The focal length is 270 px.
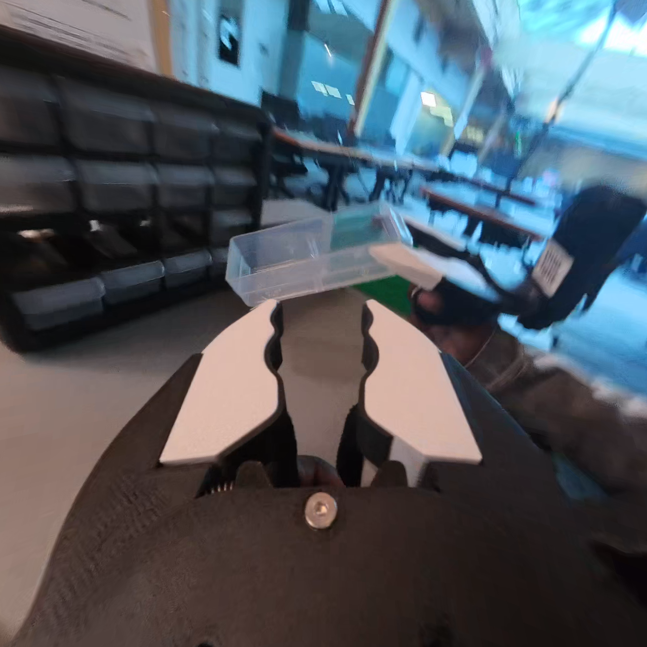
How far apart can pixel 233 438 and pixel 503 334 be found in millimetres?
265

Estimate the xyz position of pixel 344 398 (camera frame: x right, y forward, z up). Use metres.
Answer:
(0.022, 0.283, -0.078)

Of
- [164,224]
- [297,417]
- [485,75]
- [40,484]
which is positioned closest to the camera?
[40,484]

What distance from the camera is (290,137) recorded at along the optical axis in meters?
2.108

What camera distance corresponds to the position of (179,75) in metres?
3.713

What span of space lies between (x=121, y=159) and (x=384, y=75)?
563.1 cm

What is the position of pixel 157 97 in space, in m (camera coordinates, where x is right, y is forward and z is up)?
(-0.130, 0.213, 0.177)

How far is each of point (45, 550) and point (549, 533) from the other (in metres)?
0.235

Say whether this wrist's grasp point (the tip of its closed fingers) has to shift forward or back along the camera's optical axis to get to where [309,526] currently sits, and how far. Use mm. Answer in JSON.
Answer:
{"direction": "back", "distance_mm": 96}

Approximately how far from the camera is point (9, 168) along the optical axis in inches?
6.76

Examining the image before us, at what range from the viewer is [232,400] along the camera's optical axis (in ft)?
0.248

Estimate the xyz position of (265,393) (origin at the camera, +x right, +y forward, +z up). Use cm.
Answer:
(-1.7, 7.8, -2.0)

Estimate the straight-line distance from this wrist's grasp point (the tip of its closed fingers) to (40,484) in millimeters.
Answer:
211

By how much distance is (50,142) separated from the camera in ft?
0.605

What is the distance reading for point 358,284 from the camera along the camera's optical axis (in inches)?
18.89

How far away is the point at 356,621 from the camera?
38 millimetres

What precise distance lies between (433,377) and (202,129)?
0.293 metres

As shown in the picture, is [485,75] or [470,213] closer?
[470,213]

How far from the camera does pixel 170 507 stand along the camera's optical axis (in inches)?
2.09

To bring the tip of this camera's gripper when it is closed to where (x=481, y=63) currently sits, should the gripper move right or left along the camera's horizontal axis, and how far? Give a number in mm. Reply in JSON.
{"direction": "right", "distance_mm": 2452}

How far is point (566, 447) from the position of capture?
275 millimetres

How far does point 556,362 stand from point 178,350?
1.266 feet

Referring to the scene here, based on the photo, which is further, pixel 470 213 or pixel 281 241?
pixel 470 213

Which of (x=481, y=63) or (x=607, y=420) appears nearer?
(x=607, y=420)

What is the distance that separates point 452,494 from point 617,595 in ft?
0.965

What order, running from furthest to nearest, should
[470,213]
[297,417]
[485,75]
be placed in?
[485,75] > [470,213] > [297,417]

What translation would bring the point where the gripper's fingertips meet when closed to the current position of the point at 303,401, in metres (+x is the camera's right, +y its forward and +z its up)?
(-0.019, 0.124, -0.087)
